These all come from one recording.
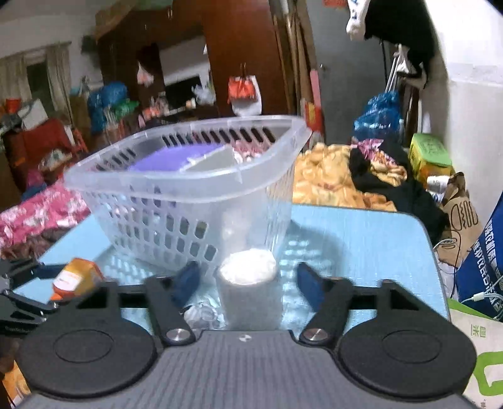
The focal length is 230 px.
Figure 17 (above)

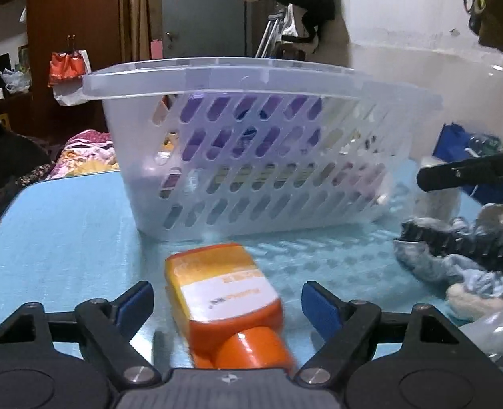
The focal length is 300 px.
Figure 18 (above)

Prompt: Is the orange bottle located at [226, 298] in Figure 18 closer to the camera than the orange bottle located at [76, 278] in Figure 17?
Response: yes

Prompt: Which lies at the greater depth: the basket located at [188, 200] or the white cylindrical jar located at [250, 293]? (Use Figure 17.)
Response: the basket

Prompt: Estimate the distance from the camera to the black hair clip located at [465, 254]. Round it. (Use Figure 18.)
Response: 16 cm

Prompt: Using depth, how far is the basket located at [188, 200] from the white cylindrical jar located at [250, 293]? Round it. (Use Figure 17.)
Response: 7 cm

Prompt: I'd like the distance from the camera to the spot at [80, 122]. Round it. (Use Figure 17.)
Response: 273 cm

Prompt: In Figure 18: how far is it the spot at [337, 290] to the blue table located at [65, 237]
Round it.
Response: 22 cm

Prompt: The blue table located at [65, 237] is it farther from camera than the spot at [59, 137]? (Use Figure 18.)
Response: no

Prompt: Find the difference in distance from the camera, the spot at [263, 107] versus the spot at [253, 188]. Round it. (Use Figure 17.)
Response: 216 cm

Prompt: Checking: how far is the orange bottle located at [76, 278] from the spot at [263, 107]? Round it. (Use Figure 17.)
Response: 242 cm

